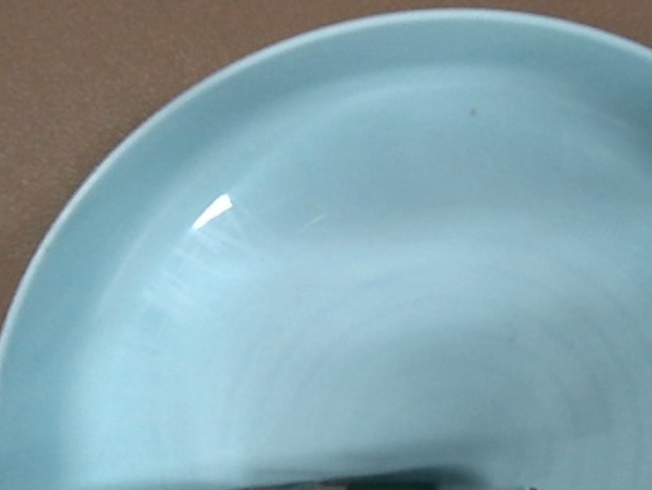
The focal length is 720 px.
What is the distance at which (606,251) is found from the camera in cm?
14.3

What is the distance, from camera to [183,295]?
0.496 ft

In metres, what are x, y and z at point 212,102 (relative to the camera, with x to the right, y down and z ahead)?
(-0.020, -0.026, 0.136)

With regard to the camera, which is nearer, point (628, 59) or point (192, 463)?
point (628, 59)

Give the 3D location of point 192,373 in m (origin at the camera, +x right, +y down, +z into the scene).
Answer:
(-0.028, 0.027, 0.154)

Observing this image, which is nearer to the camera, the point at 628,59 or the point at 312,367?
the point at 628,59

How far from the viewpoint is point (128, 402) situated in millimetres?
154

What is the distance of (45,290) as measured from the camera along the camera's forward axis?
0.464 ft

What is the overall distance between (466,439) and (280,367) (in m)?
0.043

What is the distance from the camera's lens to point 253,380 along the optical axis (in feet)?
0.503

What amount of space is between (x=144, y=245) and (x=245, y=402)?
0.039m

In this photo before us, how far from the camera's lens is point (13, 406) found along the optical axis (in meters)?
0.145

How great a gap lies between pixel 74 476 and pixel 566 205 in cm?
11.6

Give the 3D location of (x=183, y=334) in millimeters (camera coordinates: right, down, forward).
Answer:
(-29, 19, 153)

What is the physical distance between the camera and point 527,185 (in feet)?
0.469

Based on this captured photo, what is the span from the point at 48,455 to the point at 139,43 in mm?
85

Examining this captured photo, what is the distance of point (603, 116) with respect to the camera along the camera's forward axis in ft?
0.449

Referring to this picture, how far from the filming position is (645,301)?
14.4cm

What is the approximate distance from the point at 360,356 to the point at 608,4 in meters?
0.090

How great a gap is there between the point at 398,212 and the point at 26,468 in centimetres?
9.1
